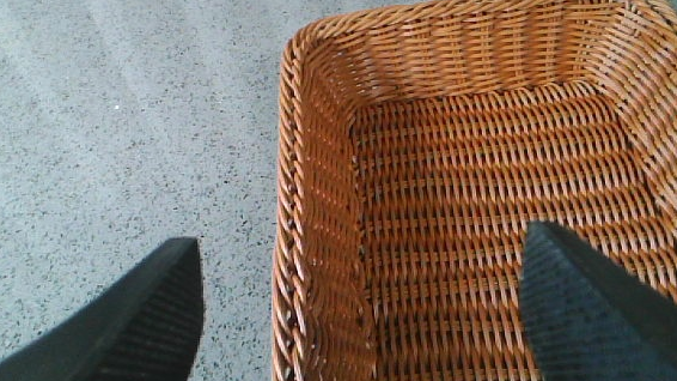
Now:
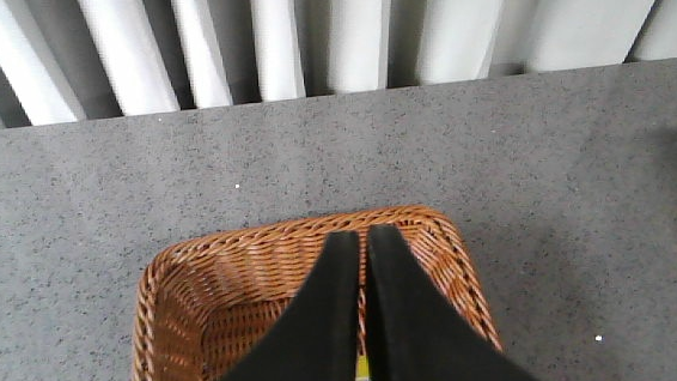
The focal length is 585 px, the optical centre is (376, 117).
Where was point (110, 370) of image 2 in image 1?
[249, 163]
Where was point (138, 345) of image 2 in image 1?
[284, 107]
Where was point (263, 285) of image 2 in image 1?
[418, 78]
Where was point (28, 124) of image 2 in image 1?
out of view
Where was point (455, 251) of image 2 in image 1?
[669, 23]
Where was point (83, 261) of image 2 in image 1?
[219, 66]
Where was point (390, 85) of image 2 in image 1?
out of view
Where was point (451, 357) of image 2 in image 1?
on the gripper
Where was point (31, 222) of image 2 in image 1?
[166, 33]
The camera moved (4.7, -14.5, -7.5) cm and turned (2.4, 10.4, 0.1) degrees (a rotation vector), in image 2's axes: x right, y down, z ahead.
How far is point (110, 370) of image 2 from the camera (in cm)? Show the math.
Match in image 1: (249, 163)
Lens distortion: small
Without the rotation = (249, 163) rotated by (-2.4, -10.4, -0.1) degrees = (131, 192)
Shift in y = 192 - 370 = -178 px
Pixels from centre = 192 - 117 = 75 px
Depth = (focal length · move down - pixels from centre · move ahead) / shift = (585 · (-14.5) - 75 · (-7.5)) / (-178) = (-8482.5 - (-562.5)) / (-178) = -7920 / (-178) = 44.5 cm
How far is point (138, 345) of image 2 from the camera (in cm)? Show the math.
Match in image 1: (284, 107)
Lens distortion: small
Without the rotation = (284, 107) rotated by (-2.4, -10.4, -0.1) degrees = (171, 132)
Shift in y = 132 - 345 = -213 px
Pixels from centre = 132 - 117 = 15 px
Depth = (focal length · move down - pixels from centre · move ahead) / shift = (585 · (-14.5) - 15 · (-7.5)) / (-213) = (-8482.5 - (-112.5)) / (-213) = -8370 / (-213) = 39.3 cm
